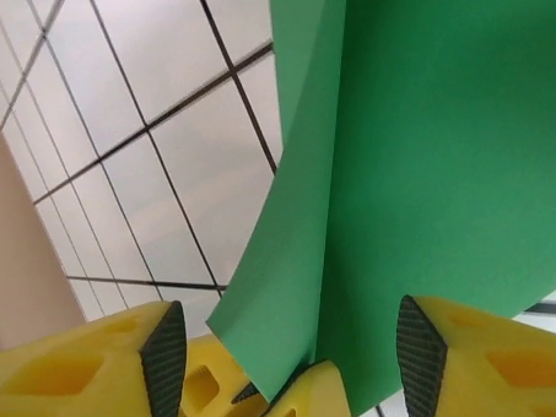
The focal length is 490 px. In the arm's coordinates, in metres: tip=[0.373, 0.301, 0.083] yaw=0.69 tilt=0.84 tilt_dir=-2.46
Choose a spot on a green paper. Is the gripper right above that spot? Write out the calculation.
Green paper: at (459, 182)
Where the gripper would land: (471, 194)
Error right in the image ≈ -0.004 m
Error up in the image ≈ 0.002 m
Image right, in the arm's axes = (cos(yaw), sin(yaw)) = (cos(0.69), sin(0.69)) = (0.771, 0.637)
Image up, in the arm's axes = (-sin(yaw), cos(yaw)) = (-0.637, 0.771)
Move = error right × image right + error up × image up = -0.004 × (0.771, 0.637) + 0.002 × (-0.637, 0.771) = (-0.004, -0.001) m
Target = tip + move = (0.373, 0.301) + (-0.004, -0.001) = (0.369, 0.300) m
Distance to move = √((-0.004)² + (-0.001)²) = 0.004 m
Lined up (within 0.02 m)? 0.004 < 0.02, so yes
